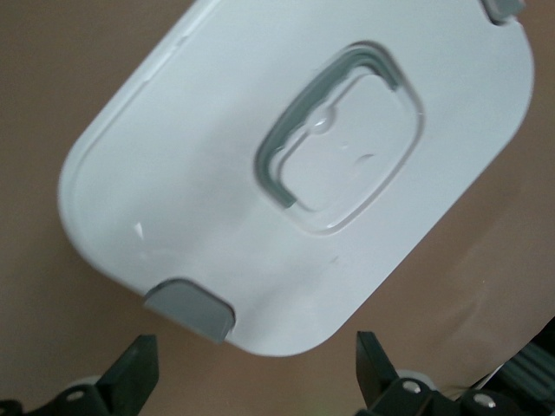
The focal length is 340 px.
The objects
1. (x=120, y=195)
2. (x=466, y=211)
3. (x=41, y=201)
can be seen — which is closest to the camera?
(x=120, y=195)

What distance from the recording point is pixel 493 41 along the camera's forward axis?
0.845ft

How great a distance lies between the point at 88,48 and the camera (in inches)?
11.55

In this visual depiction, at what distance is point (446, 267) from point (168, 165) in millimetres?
480

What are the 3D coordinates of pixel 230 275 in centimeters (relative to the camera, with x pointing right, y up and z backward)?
(-3.5, -4.4, -23.3)

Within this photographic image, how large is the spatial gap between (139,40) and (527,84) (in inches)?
13.45

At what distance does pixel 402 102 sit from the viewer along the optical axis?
0.24 m

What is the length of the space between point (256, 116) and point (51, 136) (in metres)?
0.22

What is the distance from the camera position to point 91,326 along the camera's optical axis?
1.226 feet

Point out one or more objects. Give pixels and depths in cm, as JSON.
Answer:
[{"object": "grey latch clip", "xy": [189, 309], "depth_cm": 22.9}]

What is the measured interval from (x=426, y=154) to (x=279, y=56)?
138 millimetres

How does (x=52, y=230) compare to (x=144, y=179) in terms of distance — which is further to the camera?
(x=52, y=230)

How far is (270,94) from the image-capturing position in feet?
0.68

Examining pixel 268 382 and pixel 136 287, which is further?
pixel 268 382

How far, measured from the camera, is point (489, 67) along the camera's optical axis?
26.3 cm

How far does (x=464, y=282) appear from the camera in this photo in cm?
55.5

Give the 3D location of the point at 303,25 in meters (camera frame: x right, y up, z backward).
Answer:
(0.014, 0.113, -0.202)

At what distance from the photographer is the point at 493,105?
274mm
